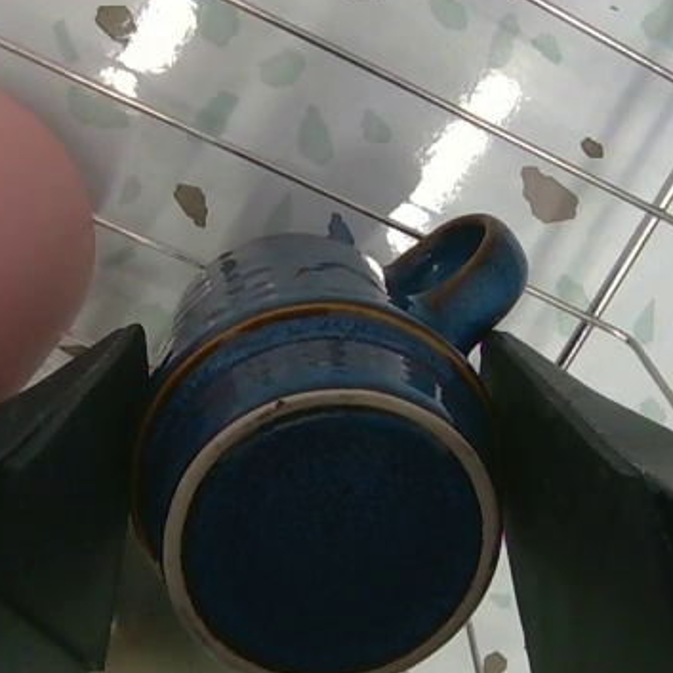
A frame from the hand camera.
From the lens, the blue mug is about 10.8 cm away.
